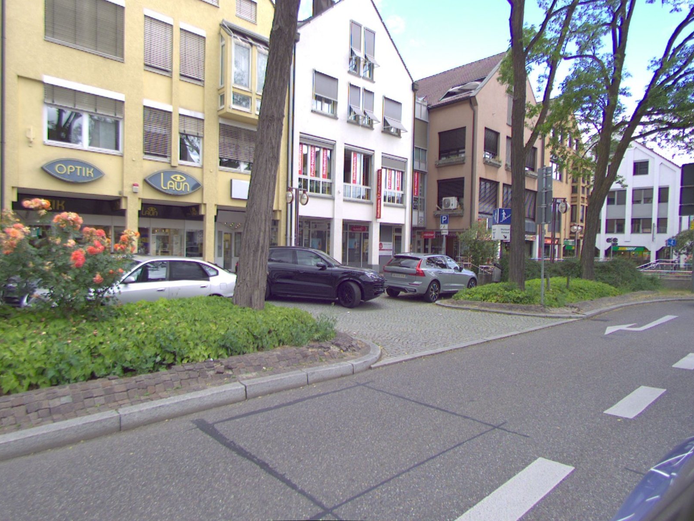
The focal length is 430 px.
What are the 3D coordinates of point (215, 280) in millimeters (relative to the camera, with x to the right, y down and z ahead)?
(-3015, 437, 9712)

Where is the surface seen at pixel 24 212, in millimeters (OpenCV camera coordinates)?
(-12316, -1765, 15650)

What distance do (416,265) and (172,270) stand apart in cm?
852

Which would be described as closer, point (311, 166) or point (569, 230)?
point (311, 166)

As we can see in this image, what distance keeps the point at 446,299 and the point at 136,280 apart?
9524mm

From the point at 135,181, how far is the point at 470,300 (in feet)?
41.8

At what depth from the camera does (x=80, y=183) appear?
1465 cm

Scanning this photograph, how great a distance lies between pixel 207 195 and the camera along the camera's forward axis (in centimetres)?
1798

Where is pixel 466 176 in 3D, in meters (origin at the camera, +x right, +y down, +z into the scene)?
(7.86, -5.36, 29.16)

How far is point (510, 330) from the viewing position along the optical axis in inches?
361

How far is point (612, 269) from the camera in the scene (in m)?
20.6

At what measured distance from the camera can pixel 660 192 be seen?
5130cm

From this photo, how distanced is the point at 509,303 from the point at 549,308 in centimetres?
103

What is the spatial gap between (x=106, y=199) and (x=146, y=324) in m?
14.7

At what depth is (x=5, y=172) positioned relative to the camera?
42.8 ft

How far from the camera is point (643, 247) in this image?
2068 inches

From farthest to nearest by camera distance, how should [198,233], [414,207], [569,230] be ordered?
[569,230] → [414,207] → [198,233]

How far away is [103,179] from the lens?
1521 centimetres

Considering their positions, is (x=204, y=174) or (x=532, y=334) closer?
(x=532, y=334)

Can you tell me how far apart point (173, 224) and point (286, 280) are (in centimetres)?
927

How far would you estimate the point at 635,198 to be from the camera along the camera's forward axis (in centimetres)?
5290

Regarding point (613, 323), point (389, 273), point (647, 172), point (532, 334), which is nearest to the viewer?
point (532, 334)

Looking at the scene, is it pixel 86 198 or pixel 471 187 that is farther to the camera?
pixel 471 187
